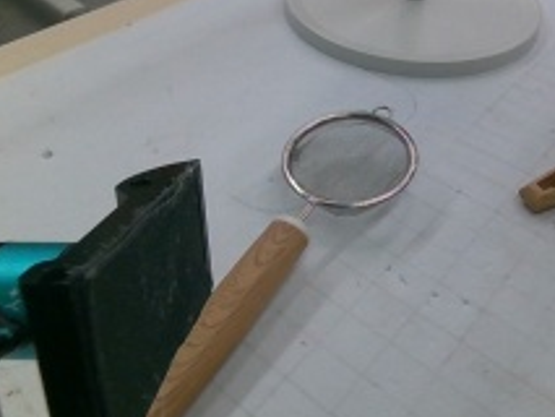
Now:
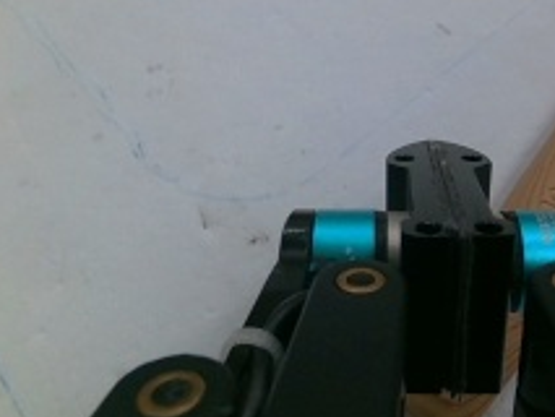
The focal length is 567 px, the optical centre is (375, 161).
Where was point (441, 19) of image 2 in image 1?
hidden
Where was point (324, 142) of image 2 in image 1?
hidden
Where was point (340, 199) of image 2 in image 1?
hidden
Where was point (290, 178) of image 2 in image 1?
hidden
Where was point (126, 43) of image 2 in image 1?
out of view
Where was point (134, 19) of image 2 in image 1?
out of view
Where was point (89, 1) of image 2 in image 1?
out of view
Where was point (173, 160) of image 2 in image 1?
out of view
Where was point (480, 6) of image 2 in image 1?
hidden
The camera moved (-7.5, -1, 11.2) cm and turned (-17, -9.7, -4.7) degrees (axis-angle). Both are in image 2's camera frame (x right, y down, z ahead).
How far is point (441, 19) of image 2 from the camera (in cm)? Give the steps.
Same point in image 1: hidden, so can't triangulate
Estimated depth ≈ 17.4 cm
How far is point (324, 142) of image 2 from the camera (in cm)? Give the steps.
Same point in image 1: hidden, so can't triangulate
Estimated depth ≈ 15.2 cm
